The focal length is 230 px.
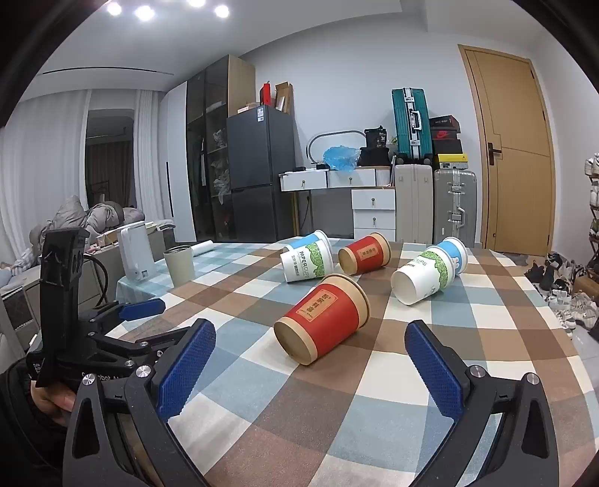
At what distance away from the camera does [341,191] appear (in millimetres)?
2491

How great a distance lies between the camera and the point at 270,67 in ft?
8.227

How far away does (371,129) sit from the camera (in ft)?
5.700

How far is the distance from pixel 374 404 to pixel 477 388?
0.475 ft

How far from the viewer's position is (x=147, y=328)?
0.288 metres

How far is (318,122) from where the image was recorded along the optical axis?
2.466m

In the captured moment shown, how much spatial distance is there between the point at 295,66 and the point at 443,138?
7.403ft

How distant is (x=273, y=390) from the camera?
19.2 cm

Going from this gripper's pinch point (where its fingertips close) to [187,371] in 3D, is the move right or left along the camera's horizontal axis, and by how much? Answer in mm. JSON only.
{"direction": "left", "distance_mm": 49}

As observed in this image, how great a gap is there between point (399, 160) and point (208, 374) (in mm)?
1975

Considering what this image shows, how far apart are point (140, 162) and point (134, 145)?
1.198 ft

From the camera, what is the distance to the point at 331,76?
2189mm

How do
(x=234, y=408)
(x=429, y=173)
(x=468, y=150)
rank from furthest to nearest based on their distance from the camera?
(x=468, y=150), (x=429, y=173), (x=234, y=408)

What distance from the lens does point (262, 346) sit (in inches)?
10.16

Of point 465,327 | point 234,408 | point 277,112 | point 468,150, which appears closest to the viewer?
point 234,408

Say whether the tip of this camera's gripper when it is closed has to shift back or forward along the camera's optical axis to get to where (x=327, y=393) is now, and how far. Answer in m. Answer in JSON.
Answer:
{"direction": "forward", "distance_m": 0.057}

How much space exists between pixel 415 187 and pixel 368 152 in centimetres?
54.5

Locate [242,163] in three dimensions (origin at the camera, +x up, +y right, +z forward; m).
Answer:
(1.170, -0.835, 2.570)

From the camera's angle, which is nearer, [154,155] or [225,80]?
[225,80]

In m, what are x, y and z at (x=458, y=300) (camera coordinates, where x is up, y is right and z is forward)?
(-0.068, 0.241, 0.315)

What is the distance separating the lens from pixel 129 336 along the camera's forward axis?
262 millimetres

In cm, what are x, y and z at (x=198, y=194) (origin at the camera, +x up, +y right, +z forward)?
(110.6, -192.1, 349.9)

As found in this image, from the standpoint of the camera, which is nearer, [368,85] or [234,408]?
[234,408]

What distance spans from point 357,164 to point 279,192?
101.6 cm

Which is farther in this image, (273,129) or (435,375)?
(273,129)

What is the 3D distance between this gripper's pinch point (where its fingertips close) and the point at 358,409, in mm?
107

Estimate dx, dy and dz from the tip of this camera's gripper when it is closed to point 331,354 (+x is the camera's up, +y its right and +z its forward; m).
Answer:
(-0.070, 0.022, 0.112)
